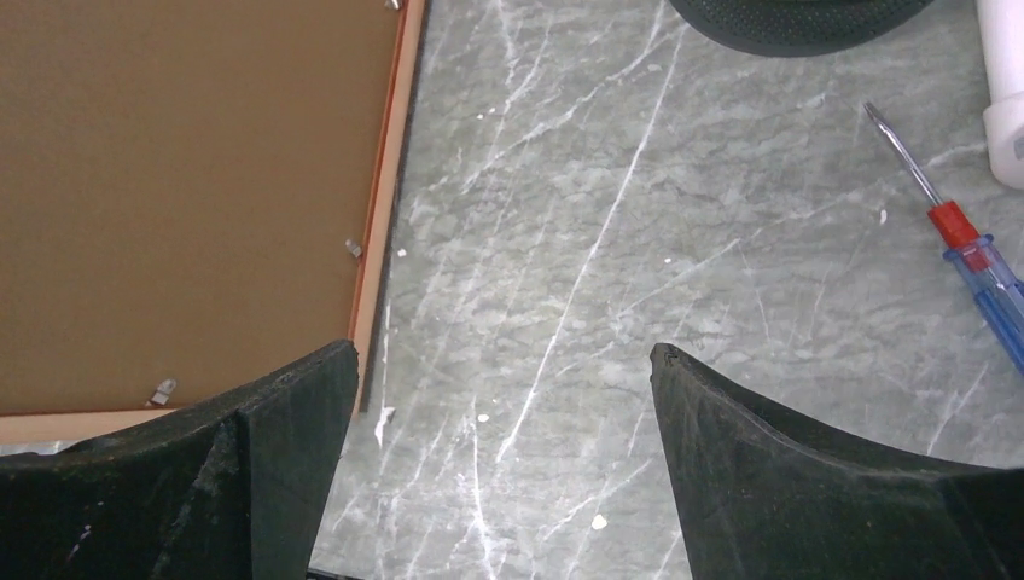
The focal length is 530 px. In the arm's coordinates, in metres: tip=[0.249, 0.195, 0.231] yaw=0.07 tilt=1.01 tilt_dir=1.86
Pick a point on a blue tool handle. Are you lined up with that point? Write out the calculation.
Blue tool handle: at (983, 268)
Where the gripper would land if lowered straight down: (622, 347)
Gap right in the image: about 0.199 m
Gap up in the image: about 0.042 m
Image right, in the arm's axes = (cos(yaw), sin(yaw)) = (cos(0.07), sin(0.07)) = (0.998, 0.070)
Image up, in the arm's axes = (-sin(yaw), cos(yaw)) = (-0.070, 0.998)
Move = gap right * image right + gap up * image up = 0.199 * (0.998, 0.070) + 0.042 * (-0.070, 0.998) = (0.196, 0.056) m
Goal = tip + move = (0.249, 0.195) + (0.196, 0.056) = (0.445, 0.251) m
Length of the move = sqrt(0.196^2 + 0.056^2) = 0.204 m
Lined up (within 0.02 m)? 0.204 >= 0.02, so no
